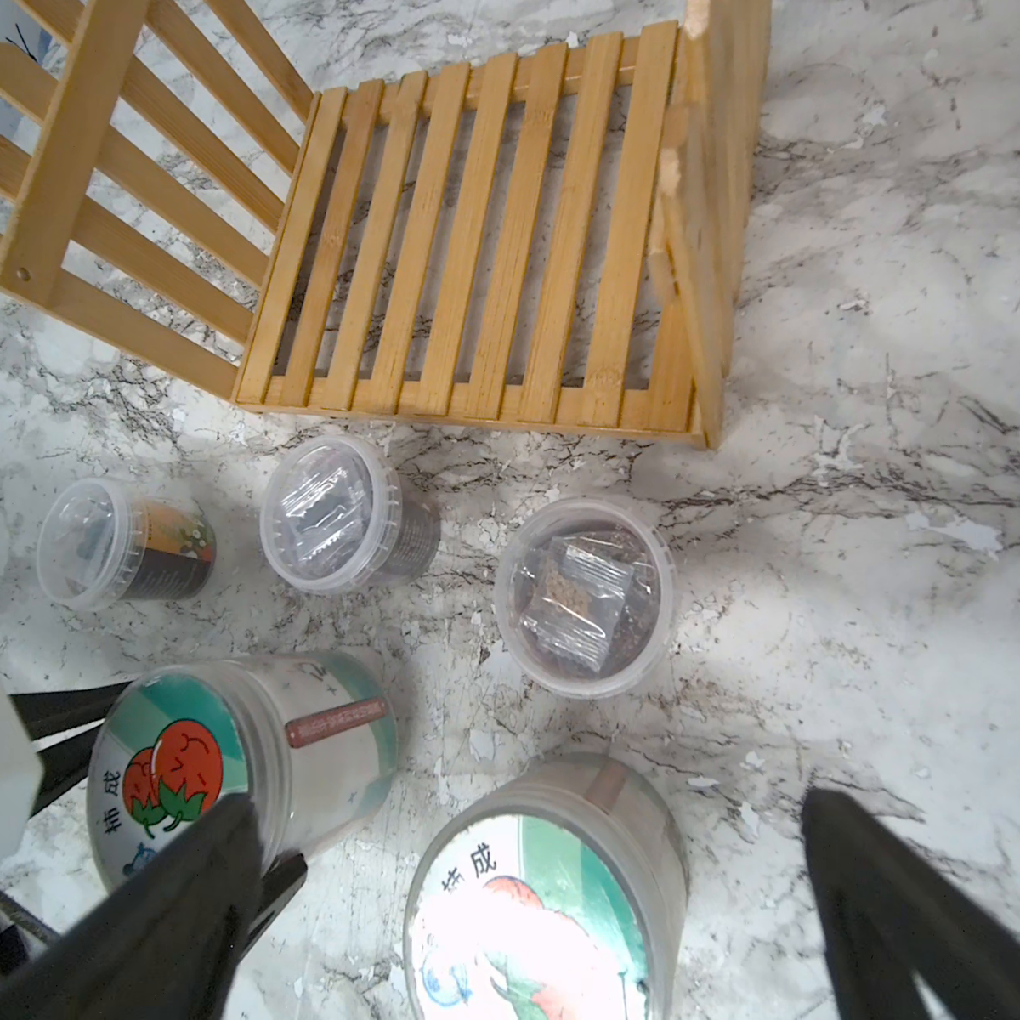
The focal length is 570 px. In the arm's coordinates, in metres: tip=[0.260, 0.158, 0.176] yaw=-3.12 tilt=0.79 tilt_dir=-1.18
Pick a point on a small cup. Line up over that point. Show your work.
Small cup: pixel (125, 546)
Going straight down, the gripper lands at: (654, 733)
Offset right in the image ≈ -0.265 m
Offset up in the image ≈ 0.081 m
Image right, in the arm's axes = (cos(yaw), sin(yaw)) = (cos(-3.12), sin(-3.12)) = (-1.000, -0.022)
Image up, in the arm's axes = (-sin(yaw), cos(yaw)) = (0.022, -1.000)
Move = offset right × image right + offset up × image up = -0.265 × (-1.000, -0.022) + 0.081 × (0.022, -1.000) = (0.267, -0.075) m
Target = tip + move = (0.260, 0.158) + (0.267, -0.075) = (0.527, 0.083) m
Distance to move = √(0.267² + (-0.075)²) = 0.277 m
Lined up already (within 0.02 m)? 0.277 ≥ 0.02, so no
